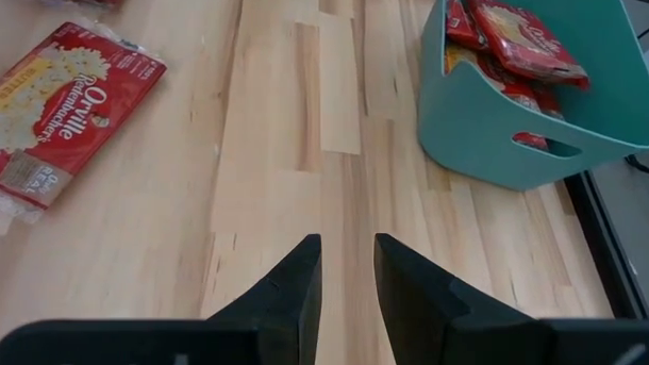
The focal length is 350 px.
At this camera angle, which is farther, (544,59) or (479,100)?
(544,59)

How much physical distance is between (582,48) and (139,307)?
51.4 centimetres

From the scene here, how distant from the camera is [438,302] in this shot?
0.064m

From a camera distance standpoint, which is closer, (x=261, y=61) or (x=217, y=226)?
(x=217, y=226)

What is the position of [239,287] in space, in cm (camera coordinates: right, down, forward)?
(-6.4, 8.0, 26.1)

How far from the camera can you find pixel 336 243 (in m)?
0.298

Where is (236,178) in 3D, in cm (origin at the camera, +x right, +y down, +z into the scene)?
(-7.7, -0.4, 30.2)

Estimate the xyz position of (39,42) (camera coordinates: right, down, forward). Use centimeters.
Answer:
(-26.2, -13.0, 31.3)

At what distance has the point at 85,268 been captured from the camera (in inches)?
9.43

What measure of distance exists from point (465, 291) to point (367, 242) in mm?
238

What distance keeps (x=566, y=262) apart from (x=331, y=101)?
0.293 m

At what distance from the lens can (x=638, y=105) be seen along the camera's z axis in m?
0.334

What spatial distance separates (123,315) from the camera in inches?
9.17

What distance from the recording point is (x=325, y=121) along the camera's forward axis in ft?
1.162

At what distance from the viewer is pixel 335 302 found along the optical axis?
27.4 centimetres

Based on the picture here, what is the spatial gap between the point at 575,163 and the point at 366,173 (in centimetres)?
18.4

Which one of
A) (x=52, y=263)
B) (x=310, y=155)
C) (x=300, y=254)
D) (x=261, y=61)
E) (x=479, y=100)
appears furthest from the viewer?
(x=261, y=61)

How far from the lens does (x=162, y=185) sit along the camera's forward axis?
281 mm

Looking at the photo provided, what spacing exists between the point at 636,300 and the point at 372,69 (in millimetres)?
354

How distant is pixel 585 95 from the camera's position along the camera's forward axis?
0.386m

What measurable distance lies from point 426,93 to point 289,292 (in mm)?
340

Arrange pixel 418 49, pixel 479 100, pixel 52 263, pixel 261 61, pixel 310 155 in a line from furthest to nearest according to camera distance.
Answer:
pixel 418 49
pixel 261 61
pixel 310 155
pixel 479 100
pixel 52 263
